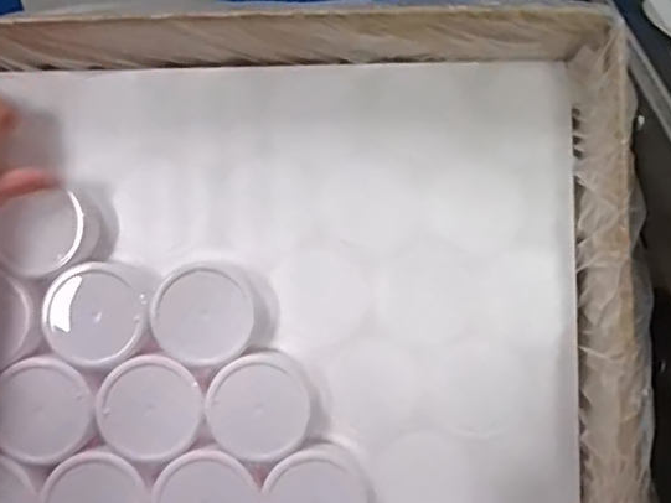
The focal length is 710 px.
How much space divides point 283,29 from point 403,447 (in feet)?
1.035

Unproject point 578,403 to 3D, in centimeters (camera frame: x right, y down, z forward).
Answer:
(17.9, 11.2, 52.5)

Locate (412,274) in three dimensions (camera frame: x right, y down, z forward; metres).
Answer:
(0.058, 0.017, 0.537)

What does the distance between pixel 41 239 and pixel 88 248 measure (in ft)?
0.125

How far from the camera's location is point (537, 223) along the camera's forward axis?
1.745 ft

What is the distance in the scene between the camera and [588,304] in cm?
52.1

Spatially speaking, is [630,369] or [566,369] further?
[566,369]

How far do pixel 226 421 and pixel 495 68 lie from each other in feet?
1.088

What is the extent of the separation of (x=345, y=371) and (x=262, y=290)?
0.088 meters

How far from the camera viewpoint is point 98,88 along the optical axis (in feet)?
1.764

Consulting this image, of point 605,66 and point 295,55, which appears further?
point 295,55

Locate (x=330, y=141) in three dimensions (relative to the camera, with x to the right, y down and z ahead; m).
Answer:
(-0.004, -0.084, 0.540)

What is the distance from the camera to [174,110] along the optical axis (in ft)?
1.783

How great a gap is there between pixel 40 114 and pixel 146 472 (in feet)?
0.916

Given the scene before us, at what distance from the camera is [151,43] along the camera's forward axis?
19.55 inches

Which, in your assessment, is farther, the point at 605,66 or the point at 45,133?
the point at 45,133

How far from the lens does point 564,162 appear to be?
534 mm

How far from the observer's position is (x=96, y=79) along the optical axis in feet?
1.760

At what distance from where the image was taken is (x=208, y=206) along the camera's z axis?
54.5 centimetres

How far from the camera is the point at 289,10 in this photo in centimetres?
46.6

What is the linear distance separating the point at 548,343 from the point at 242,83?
0.302m
